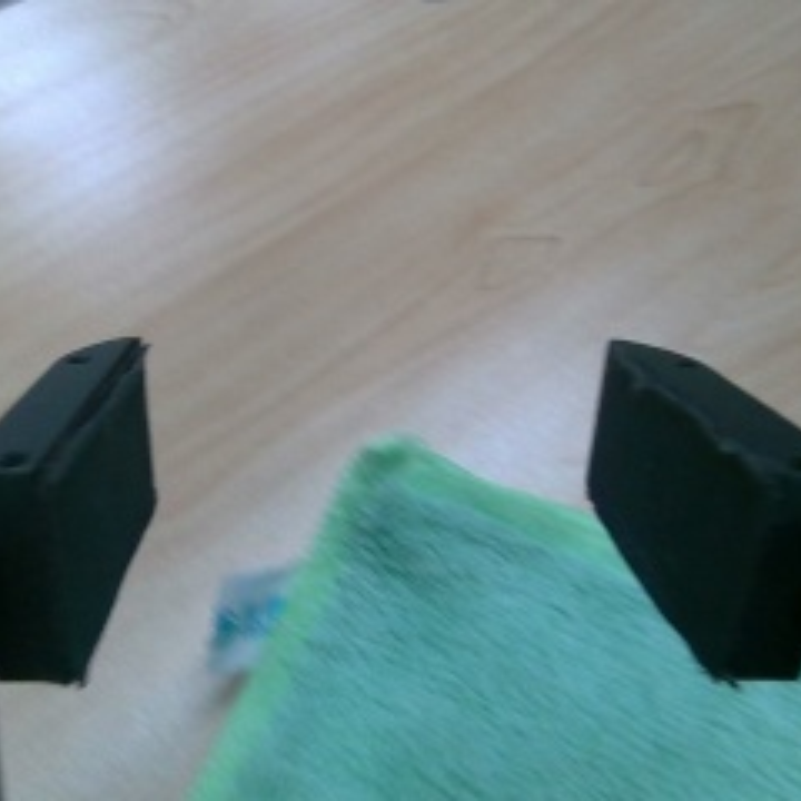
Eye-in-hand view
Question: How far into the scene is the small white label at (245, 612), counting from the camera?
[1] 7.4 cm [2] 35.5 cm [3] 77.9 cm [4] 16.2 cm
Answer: 4

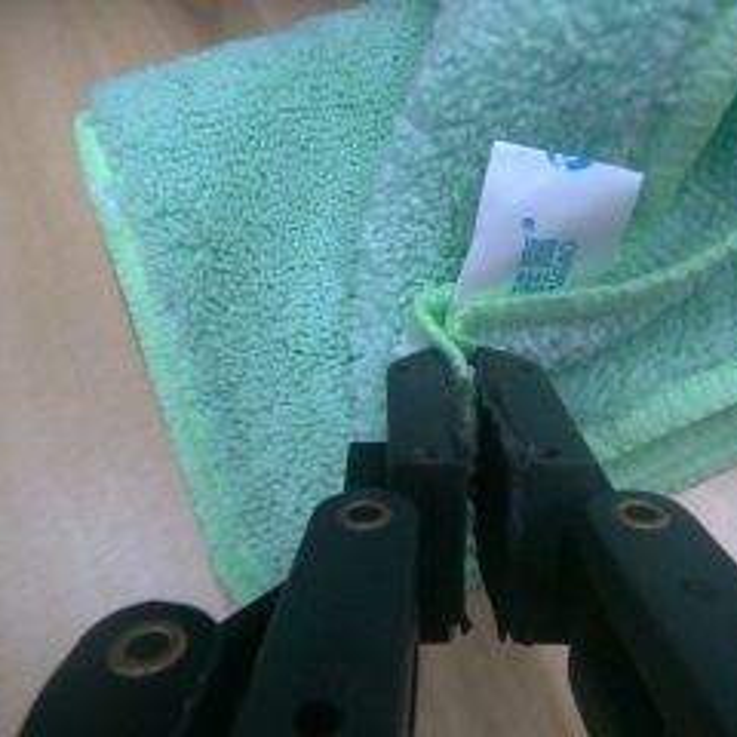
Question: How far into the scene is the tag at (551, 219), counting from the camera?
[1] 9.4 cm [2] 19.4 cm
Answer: 1

